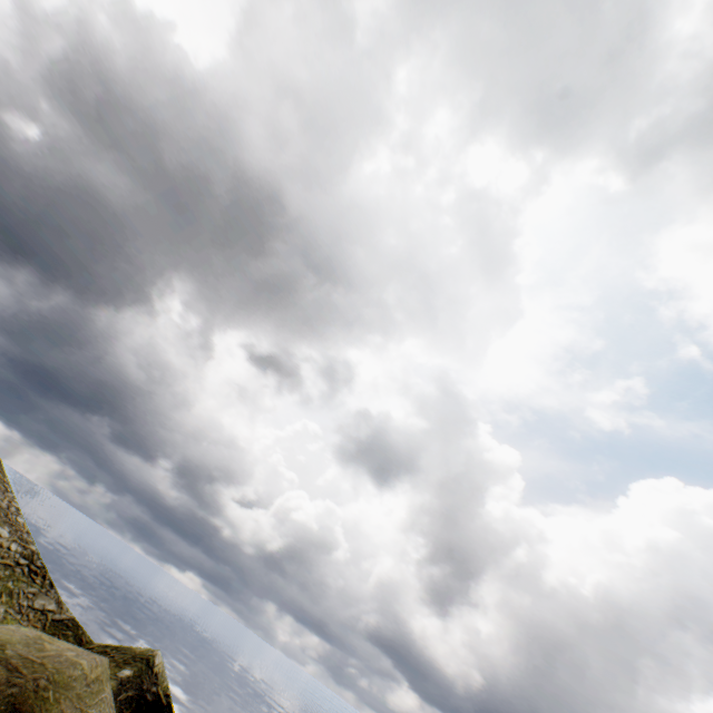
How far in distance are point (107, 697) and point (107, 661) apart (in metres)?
1.51

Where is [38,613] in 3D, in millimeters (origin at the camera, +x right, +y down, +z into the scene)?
(-27017, 21812, 30281)

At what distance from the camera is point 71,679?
1334 cm

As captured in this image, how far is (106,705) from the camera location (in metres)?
14.0

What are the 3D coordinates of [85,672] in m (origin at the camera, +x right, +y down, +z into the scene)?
(-10.64, 12.39, 13.98)

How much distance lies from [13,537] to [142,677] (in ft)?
60.0

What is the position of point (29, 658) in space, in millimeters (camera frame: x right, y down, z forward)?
(-11995, 11096, 13078)

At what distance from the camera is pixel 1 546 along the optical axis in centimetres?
3216

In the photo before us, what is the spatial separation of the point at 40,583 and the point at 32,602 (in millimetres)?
2043

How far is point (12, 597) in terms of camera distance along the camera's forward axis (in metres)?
29.8

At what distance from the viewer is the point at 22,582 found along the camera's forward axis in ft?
103

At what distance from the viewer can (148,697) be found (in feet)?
91.1

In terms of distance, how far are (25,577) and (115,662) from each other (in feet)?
38.3

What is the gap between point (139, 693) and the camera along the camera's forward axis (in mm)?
27484

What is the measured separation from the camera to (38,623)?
29547mm

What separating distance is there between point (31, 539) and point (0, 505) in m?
4.56

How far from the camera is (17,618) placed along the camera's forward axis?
28.8 meters
